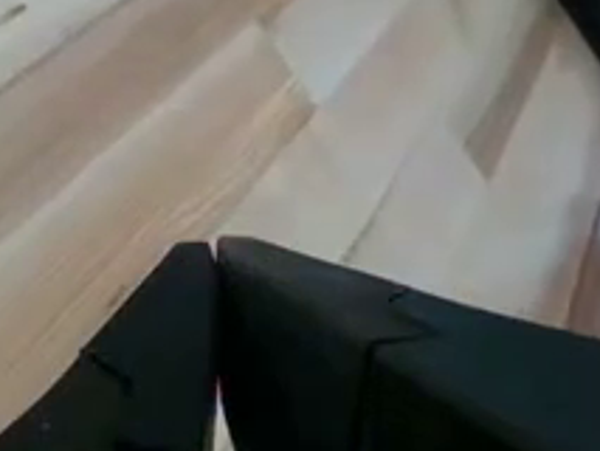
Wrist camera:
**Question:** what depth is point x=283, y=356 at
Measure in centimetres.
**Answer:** 7.7

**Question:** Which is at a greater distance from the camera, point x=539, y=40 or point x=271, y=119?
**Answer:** point x=539, y=40

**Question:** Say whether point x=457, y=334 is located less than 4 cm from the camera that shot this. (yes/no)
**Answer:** No.

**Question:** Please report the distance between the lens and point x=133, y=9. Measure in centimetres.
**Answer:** 31.1

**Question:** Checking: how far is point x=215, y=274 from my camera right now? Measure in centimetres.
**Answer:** 9.7

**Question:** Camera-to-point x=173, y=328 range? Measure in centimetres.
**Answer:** 8.1

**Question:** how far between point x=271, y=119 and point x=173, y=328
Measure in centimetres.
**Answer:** 27.5

